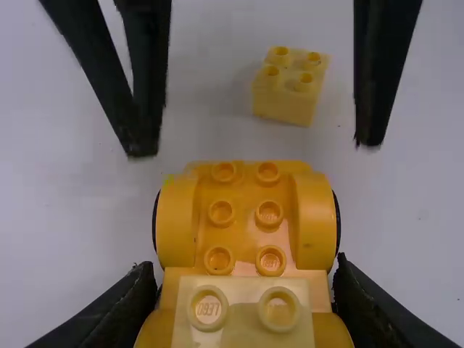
offset from gripper axis to the yellow block located at column 287, row 83: 2.3 centimetres right; 5.3 centimetres up
forward gap from the fingertips along the tool axis to the yellow block located at column 287, row 83: 7.1 centimetres
